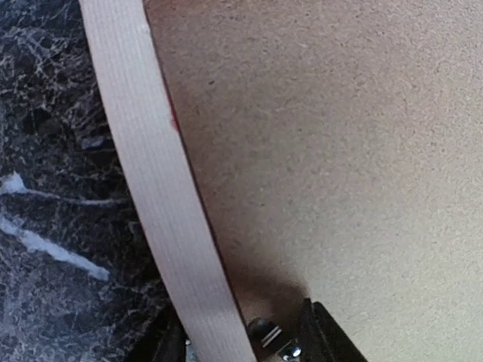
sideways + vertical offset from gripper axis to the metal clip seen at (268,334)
0.3 inches right and 0.3 inches down
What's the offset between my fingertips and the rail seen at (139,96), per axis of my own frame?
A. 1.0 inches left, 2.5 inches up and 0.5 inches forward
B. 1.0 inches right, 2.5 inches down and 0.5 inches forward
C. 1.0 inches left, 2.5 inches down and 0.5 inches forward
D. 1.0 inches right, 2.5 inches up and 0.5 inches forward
A
